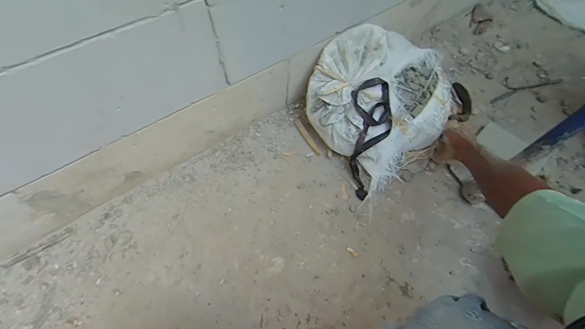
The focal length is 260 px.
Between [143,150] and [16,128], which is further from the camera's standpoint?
[143,150]

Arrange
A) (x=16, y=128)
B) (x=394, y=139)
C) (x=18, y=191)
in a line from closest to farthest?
(x=16, y=128), (x=18, y=191), (x=394, y=139)

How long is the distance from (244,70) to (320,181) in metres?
0.34

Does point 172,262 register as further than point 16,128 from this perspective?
Yes

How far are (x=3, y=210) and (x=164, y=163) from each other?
0.973 ft

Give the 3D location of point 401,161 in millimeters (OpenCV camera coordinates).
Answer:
(296, -8, 719)

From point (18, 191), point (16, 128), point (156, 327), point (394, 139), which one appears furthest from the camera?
point (394, 139)

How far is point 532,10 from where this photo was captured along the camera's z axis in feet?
3.54

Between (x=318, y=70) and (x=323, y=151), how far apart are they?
21.9 centimetres

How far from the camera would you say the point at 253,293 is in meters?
0.60

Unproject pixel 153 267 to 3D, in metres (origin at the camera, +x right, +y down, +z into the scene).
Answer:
(-0.325, 0.241, 0.619)

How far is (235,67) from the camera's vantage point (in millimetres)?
557

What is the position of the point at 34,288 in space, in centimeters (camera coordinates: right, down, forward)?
(-57.1, 27.5, 58.4)

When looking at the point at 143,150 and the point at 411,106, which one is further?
the point at 411,106

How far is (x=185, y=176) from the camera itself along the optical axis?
716 millimetres

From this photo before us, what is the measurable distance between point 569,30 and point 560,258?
1281 mm

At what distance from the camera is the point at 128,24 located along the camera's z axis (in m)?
0.38

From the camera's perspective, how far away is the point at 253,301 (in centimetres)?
59.4

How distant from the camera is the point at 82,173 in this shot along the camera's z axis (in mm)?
549

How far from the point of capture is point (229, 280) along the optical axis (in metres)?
0.61

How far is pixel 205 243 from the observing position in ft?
2.12

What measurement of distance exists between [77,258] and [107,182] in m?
0.19

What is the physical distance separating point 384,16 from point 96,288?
1.09 metres
